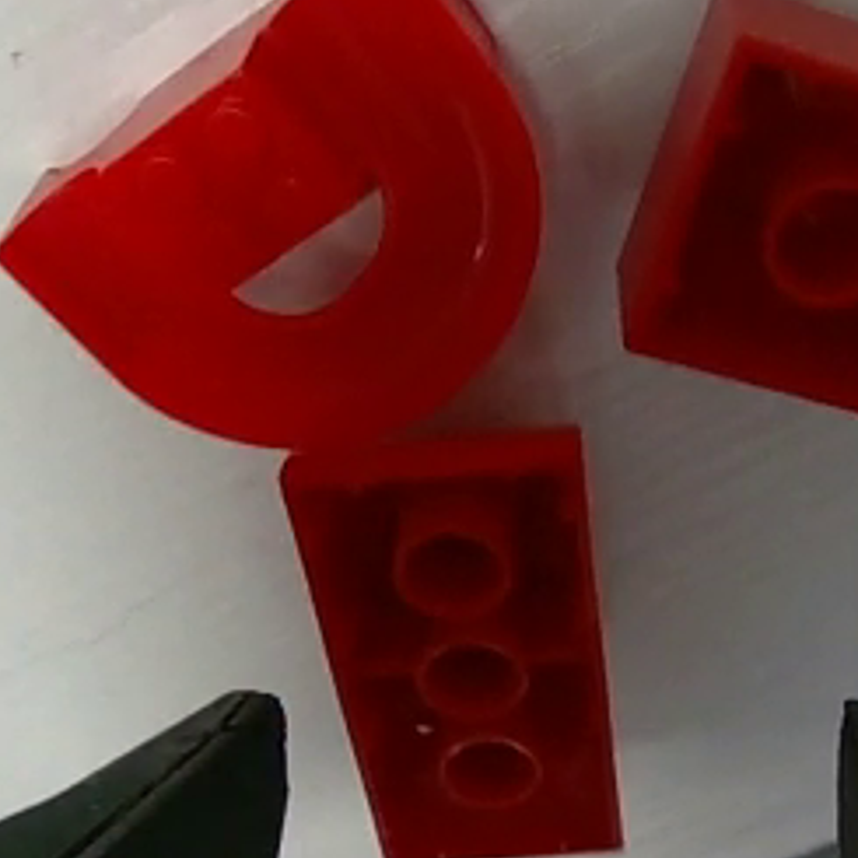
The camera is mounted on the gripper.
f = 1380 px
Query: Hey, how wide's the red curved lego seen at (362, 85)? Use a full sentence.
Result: The true width of the red curved lego seen at (362, 85) is 4.8 centimetres.
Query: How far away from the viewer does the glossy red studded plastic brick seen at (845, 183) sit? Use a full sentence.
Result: The depth of the glossy red studded plastic brick seen at (845, 183) is 12.6 centimetres.
